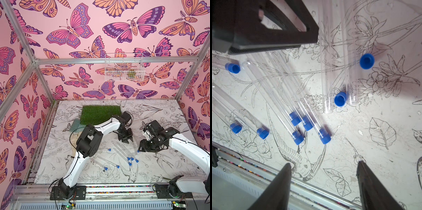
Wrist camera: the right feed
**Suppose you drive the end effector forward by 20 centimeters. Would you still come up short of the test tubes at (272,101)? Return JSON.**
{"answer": false}

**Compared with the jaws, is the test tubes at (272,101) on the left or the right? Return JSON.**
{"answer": "left"}

